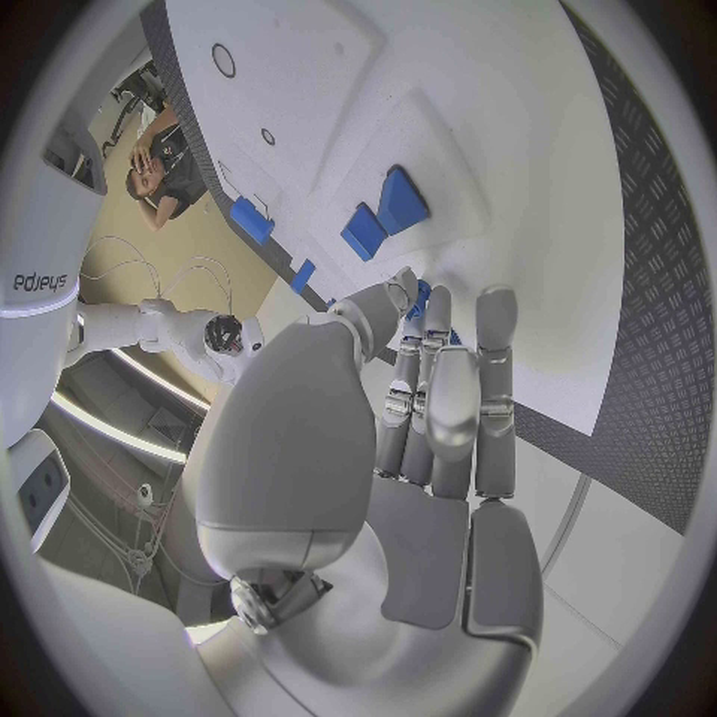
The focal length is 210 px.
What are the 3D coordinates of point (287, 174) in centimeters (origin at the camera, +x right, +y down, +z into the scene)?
(-5.7, -11.3, 12.4)

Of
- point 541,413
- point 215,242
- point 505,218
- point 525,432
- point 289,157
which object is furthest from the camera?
point 215,242

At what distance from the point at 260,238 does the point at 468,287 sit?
0.259 meters

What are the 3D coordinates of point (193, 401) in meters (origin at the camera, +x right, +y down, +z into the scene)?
(-2.353, 0.448, 2.252)

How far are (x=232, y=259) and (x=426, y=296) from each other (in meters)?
2.119

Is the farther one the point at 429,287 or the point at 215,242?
the point at 215,242

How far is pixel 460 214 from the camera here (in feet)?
0.232

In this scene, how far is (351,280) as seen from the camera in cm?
22.5

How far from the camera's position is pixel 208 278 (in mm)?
1438

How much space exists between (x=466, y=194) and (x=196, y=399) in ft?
10.824

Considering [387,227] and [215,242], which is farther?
[215,242]

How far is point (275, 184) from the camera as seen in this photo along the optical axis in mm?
152

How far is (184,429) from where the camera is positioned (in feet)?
7.068

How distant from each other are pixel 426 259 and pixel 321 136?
0.082 meters

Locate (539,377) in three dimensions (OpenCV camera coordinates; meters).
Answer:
(0.133, 0.010, 0.119)

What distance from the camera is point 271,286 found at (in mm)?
1902

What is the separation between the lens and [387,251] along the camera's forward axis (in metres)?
0.127

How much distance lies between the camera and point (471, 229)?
2.86 inches

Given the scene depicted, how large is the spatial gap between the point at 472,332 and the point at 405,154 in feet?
0.369

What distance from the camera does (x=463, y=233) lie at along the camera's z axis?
3.03 inches

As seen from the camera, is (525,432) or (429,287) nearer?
(429,287)

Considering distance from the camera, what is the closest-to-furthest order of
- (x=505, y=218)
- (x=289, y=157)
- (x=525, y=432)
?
(x=505, y=218) < (x=289, y=157) < (x=525, y=432)

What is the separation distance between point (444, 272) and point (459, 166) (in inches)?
2.38
